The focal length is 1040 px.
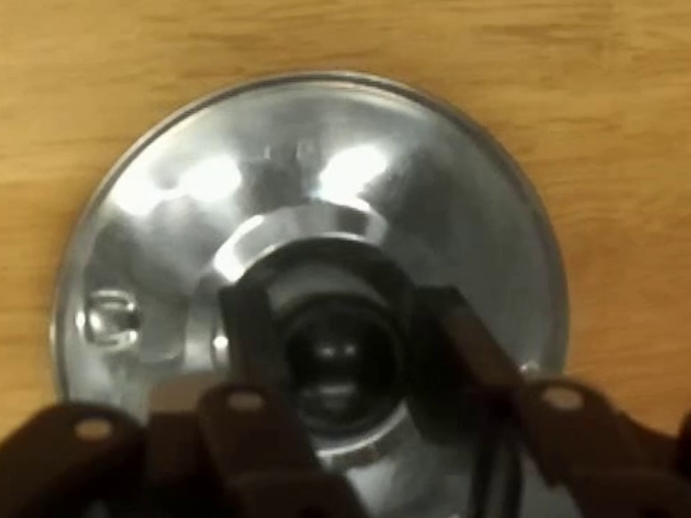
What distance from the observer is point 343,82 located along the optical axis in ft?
0.59

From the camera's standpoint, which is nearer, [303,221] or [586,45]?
[303,221]

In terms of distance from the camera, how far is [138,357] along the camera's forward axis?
0.589 feet

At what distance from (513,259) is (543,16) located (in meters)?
0.05

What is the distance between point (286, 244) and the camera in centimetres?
17.7

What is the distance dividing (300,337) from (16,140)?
2.53 inches

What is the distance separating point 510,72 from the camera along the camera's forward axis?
20.0 centimetres

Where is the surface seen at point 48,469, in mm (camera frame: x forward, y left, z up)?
(108, 31, -23)

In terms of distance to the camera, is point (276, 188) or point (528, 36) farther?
point (528, 36)

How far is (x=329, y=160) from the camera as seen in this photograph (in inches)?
7.10

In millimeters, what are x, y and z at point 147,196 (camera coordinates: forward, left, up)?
(176, 34, 11)

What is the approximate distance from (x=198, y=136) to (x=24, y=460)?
0.08 meters

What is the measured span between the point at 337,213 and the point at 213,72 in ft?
0.11

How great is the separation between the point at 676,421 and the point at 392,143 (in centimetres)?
8.4

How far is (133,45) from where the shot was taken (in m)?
0.18

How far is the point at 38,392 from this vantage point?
0.618 feet

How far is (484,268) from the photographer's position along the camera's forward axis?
0.623ft

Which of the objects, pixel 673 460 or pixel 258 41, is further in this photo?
pixel 258 41

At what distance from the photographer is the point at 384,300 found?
6.77 inches

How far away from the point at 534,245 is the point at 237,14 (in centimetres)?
6.7

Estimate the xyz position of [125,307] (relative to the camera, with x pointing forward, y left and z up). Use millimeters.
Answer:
(178, 38, -9)

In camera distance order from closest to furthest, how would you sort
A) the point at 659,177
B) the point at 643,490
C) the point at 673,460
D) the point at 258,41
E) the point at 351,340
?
the point at 643,490 → the point at 673,460 → the point at 351,340 → the point at 258,41 → the point at 659,177

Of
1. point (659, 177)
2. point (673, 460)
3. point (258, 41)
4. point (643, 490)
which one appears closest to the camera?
point (643, 490)
